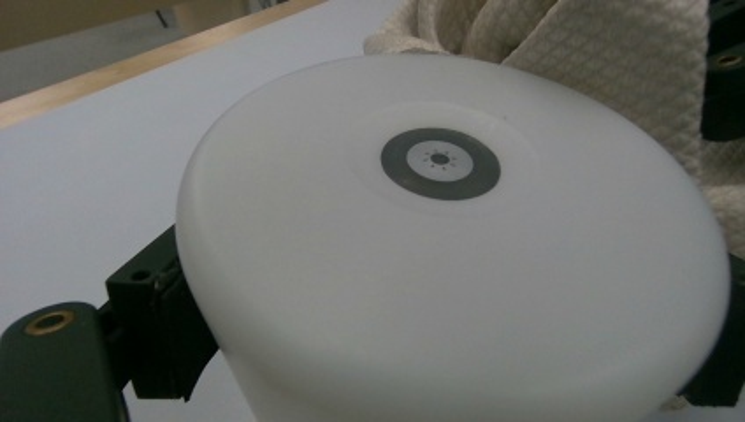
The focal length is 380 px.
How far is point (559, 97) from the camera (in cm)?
9.0
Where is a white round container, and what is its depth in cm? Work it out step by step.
Pixel: (457, 238)
Edge pixels: (178, 239), (723, 239)
Apparent size = 723 − 178 = 545 px
Physical size ≈ 9.1 cm
Distance from the camera = focal length × physical size / apparent size = 380 × 9.1 / 545 = 6.3 cm
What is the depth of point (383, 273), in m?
0.055
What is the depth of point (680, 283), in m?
0.056
